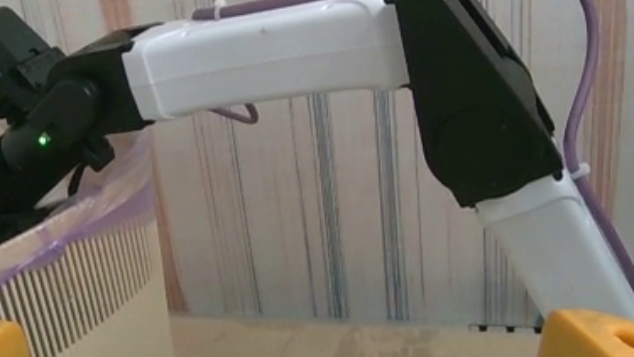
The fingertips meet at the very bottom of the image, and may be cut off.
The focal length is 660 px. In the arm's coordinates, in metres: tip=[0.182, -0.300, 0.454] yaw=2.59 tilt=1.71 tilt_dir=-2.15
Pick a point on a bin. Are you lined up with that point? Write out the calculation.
Bin: at (60, 293)
Spot straight below the gripper: below the image
Offset right in the image: about -0.175 m
Offset up in the image: about 0.314 m
Image right, in the arm's axes = (cos(yaw), sin(yaw)) = (cos(2.59), sin(2.59)) = (-0.852, 0.524)
Image up, in the arm's axes = (-sin(yaw), cos(yaw)) = (-0.524, -0.852)
Move = offset right * image right + offset up * image up = -0.175 * (-0.852, 0.524) + 0.314 * (-0.524, -0.852) = (-0.015, -0.359) m
New position = tip + move = (0.182, -0.300) + (-0.015, -0.359) = (0.167, -0.659) m
Distance to move = sqrt((-0.015)^2 + (-0.359)^2) = 0.359 m
Lined up (within 0.02 m)? 0.359 >= 0.02, so no
